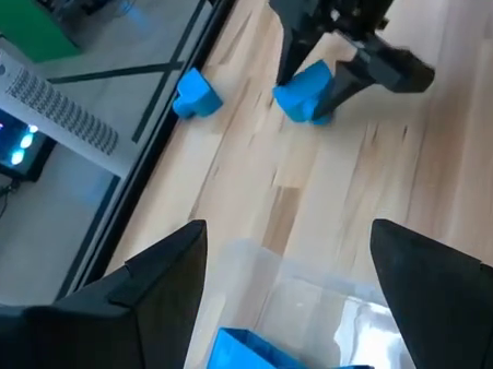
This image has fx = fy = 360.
[request] Any idea how wide the small one-stud blue block at (x=198, y=102) is? Tell me briefly.
[reply] Close to 6.0 centimetres.
[request] What depth would a depth sensor at the camera report for the small one-stud blue block at (x=198, y=102)? Tell me briefly.
[reply] Roughly 45.5 centimetres from the viewpoint.
